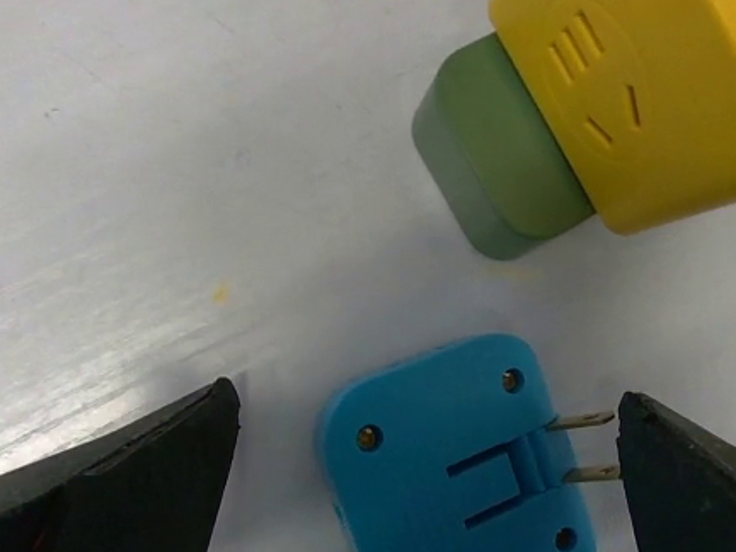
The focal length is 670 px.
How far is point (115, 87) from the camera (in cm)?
15.4
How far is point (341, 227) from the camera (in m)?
0.163
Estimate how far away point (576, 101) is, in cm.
12.6
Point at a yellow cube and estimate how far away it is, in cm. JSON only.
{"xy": [706, 58], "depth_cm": 9.2}
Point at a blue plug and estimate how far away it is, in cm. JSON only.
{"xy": [445, 448], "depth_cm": 15.0}
